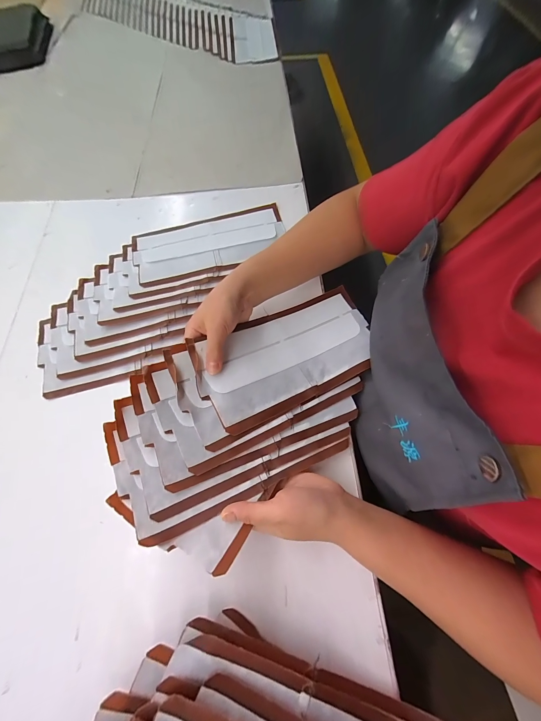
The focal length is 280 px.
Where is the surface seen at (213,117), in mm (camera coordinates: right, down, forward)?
(-128, -542, 634)

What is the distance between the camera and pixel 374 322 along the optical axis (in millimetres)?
306

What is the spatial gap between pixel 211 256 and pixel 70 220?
287 mm

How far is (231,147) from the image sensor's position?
672 millimetres

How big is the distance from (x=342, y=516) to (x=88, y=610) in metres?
0.266

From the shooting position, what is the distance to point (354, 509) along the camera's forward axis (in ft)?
0.840

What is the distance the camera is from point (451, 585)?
22.8cm

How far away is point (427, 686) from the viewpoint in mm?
320

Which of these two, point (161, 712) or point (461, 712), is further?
point (461, 712)

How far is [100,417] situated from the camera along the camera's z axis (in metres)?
0.361

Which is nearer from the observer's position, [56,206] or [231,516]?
[231,516]

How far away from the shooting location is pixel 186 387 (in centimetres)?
31.0

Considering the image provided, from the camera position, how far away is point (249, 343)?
35.9cm

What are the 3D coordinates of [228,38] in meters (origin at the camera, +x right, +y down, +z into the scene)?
(-0.109, -0.834, 0.736)

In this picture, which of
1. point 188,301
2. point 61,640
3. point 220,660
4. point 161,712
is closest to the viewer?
point 161,712

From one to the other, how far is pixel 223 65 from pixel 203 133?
248mm

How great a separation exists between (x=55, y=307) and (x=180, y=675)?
0.453 meters

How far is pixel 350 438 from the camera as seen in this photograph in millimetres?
332

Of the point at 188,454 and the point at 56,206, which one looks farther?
the point at 56,206

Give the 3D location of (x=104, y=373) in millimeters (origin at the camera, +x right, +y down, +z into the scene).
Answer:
(-219, 18, 376)

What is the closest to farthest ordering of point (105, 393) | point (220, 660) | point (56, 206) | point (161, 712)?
1. point (161, 712)
2. point (220, 660)
3. point (105, 393)
4. point (56, 206)

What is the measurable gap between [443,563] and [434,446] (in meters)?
0.111

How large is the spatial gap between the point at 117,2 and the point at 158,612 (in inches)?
56.67
